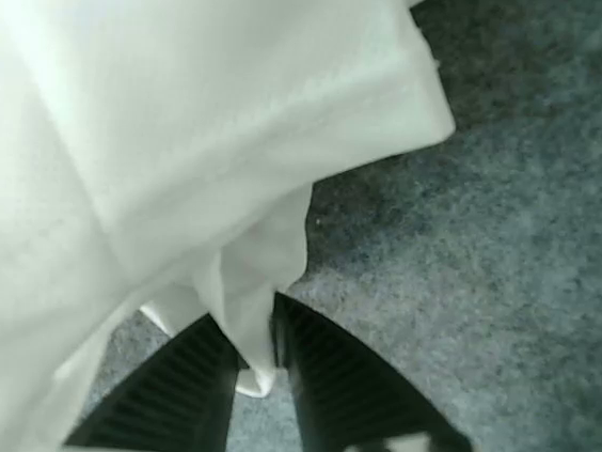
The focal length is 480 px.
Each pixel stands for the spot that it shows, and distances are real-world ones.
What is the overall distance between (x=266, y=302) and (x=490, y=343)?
67 mm

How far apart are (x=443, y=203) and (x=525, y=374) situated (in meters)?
0.065

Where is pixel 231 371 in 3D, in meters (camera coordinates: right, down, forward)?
(-0.019, 0.040, 0.134)

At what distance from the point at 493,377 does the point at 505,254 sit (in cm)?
4.2

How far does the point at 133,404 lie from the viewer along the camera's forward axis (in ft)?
0.362

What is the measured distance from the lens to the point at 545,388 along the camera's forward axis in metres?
0.153

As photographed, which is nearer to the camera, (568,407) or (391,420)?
(391,420)

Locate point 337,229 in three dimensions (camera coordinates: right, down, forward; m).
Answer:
(0.010, 0.001, 0.127)

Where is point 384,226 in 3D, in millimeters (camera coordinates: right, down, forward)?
(22, 0, 127)

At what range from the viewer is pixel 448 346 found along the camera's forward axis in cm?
14.4

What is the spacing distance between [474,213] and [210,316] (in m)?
0.080

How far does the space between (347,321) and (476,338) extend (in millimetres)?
38

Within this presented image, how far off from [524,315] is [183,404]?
0.096m

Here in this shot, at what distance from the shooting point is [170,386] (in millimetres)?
117

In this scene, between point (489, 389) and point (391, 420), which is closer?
point (391, 420)

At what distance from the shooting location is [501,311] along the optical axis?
0.460ft

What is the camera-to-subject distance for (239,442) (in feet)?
0.511

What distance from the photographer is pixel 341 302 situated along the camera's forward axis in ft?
0.445

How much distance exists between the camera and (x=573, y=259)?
0.440ft

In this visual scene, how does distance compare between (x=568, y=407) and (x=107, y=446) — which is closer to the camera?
(x=107, y=446)

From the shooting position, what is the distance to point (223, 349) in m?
0.134
